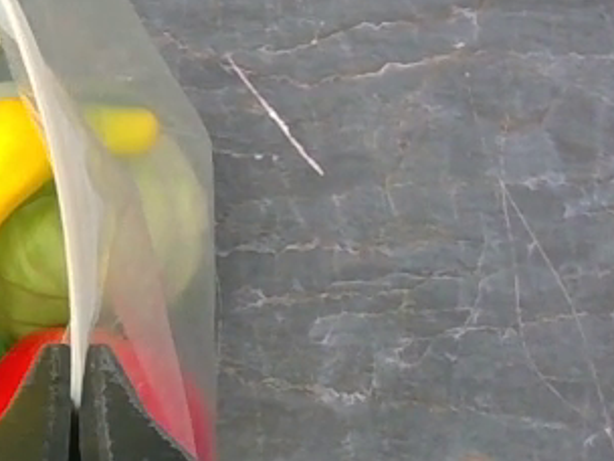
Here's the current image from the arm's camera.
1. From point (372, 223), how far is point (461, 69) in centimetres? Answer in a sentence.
I'd say 8.2 cm.
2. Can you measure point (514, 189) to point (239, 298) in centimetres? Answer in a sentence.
I'd say 12.5 cm.
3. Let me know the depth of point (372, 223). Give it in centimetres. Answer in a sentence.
The depth is 38.4 cm.
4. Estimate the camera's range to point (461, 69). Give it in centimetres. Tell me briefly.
Looks like 41.1 cm.
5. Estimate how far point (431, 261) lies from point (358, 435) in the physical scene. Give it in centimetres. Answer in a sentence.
I get 7.8 cm.
